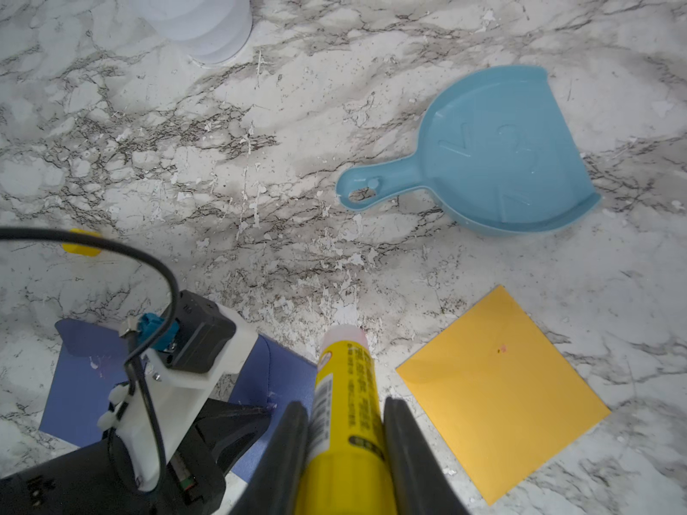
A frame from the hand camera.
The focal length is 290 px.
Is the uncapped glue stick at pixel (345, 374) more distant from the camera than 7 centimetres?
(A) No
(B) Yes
(B) Yes
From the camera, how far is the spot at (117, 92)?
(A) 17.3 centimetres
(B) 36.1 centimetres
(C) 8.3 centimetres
(B) 36.1 centimetres
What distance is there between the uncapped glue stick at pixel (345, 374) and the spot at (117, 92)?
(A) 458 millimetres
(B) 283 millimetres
(A) 458 millimetres
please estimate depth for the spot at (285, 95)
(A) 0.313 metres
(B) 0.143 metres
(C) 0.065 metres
(A) 0.313 metres
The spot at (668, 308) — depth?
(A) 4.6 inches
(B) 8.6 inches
(B) 8.6 inches
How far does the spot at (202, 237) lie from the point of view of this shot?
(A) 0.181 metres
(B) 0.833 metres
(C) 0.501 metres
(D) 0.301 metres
(D) 0.301 metres
